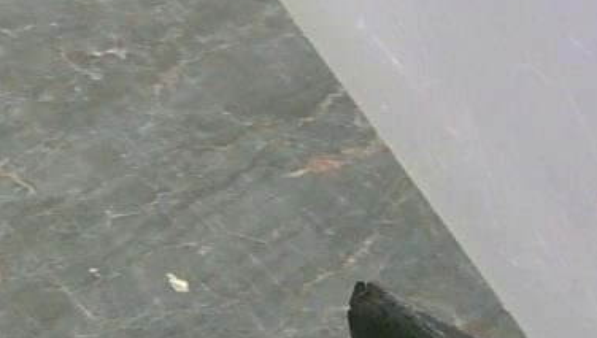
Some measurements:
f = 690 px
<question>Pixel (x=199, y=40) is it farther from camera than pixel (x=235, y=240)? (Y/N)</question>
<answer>Y.</answer>
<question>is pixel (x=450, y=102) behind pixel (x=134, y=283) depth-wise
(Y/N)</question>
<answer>Y.</answer>
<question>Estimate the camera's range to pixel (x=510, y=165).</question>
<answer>About 38 cm from the camera.</answer>
